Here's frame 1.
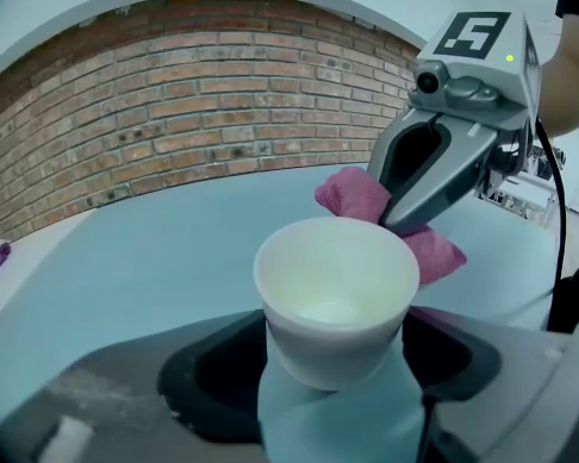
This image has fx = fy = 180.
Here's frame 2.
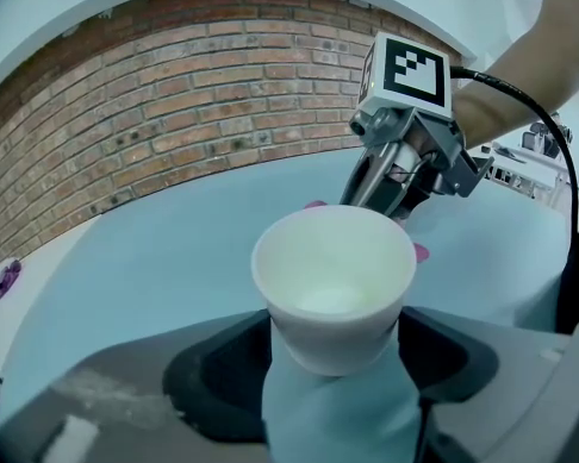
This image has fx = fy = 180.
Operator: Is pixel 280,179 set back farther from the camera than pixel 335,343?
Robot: Yes.
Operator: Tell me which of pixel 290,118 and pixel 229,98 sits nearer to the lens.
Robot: Pixel 229,98.
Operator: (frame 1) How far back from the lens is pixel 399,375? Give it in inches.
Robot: Roughly 3.7 inches.
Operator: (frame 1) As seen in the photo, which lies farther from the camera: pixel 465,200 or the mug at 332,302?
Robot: Pixel 465,200.
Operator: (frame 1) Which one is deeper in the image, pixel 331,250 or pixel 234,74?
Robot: Pixel 234,74.
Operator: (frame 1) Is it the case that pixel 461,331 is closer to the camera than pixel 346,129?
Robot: Yes.
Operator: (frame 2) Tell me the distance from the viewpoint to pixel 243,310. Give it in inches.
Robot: Roughly 6.8 inches.
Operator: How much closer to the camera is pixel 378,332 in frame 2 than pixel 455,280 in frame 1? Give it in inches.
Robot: 3.5 inches.
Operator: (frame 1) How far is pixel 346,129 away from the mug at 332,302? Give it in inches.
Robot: Roughly 30.4 inches.
